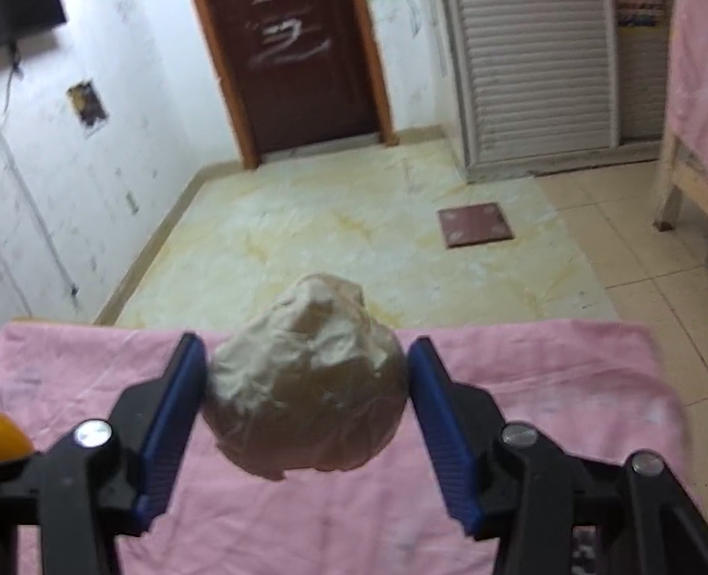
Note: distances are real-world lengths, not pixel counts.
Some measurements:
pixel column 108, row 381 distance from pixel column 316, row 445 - 0.3 meters
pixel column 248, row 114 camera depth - 2.5 meters
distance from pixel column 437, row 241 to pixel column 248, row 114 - 1.4 meters
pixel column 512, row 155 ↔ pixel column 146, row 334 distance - 1.9 meters
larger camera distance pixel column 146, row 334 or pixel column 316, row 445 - pixel column 146, row 334
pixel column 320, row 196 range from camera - 2.2 meters
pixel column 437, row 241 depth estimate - 1.7 meters
